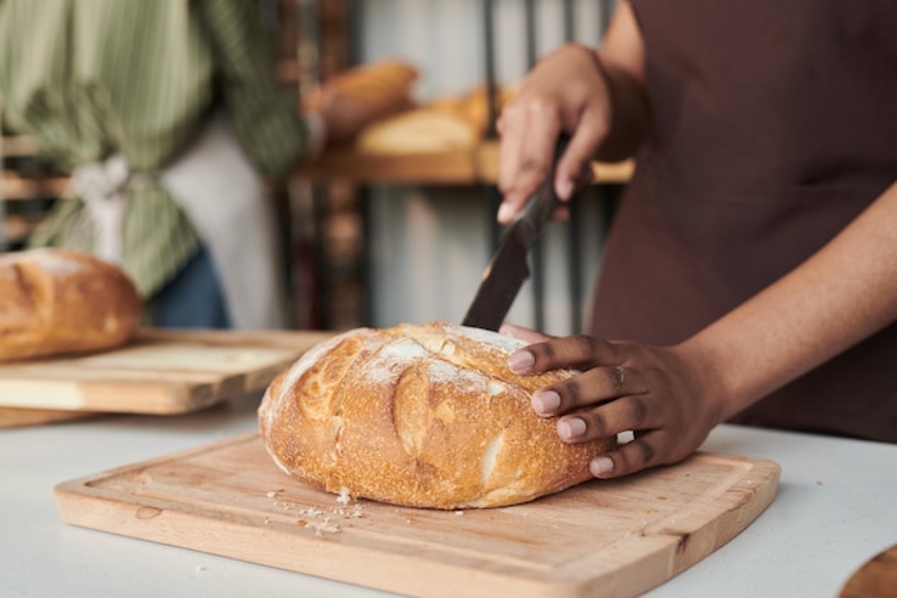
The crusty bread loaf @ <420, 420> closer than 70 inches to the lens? Yes
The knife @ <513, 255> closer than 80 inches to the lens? Yes
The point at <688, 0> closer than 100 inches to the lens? Yes
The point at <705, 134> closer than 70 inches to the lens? Yes
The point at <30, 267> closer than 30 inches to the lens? No
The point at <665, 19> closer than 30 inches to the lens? No
